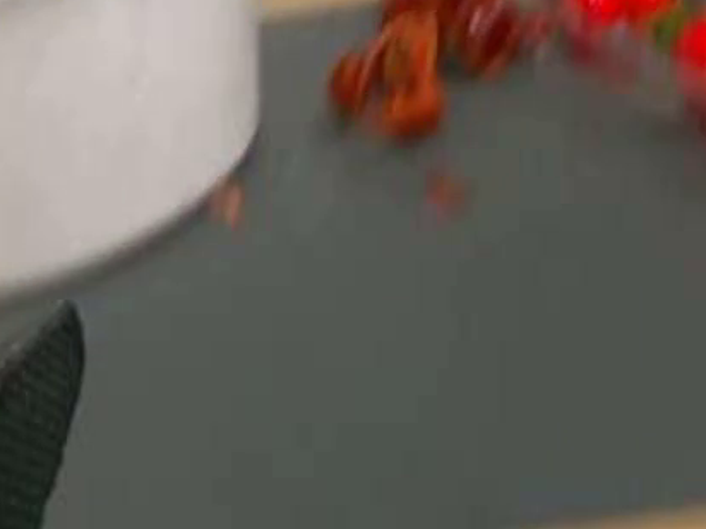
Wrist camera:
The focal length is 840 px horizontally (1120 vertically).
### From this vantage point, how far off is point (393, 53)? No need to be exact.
39 cm.

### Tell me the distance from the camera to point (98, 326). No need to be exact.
29 cm.

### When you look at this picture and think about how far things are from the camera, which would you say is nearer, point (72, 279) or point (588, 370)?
Point (588, 370).

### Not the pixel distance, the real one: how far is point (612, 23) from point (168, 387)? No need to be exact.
24 cm.

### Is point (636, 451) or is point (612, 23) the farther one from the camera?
Point (612, 23).

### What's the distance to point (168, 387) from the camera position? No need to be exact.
26 cm.

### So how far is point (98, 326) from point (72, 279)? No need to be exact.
3 cm.

